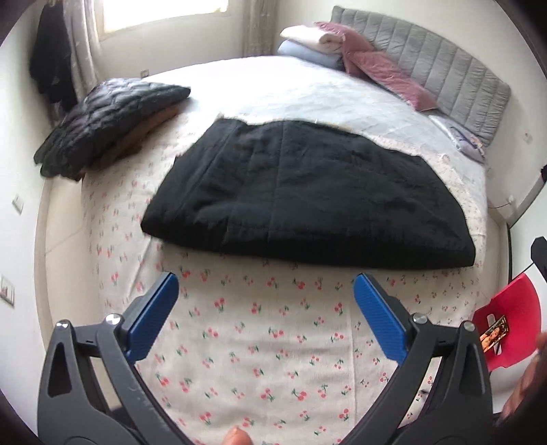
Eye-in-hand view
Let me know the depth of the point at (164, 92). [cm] around 49.3 centimeters
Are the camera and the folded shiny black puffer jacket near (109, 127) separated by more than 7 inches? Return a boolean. true
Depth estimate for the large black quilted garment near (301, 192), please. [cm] around 30.8 centimeters
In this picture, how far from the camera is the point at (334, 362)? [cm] around 19.6 centimeters
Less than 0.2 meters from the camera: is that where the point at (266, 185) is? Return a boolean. false
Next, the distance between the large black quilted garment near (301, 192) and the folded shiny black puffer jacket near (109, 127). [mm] around 430 millimeters
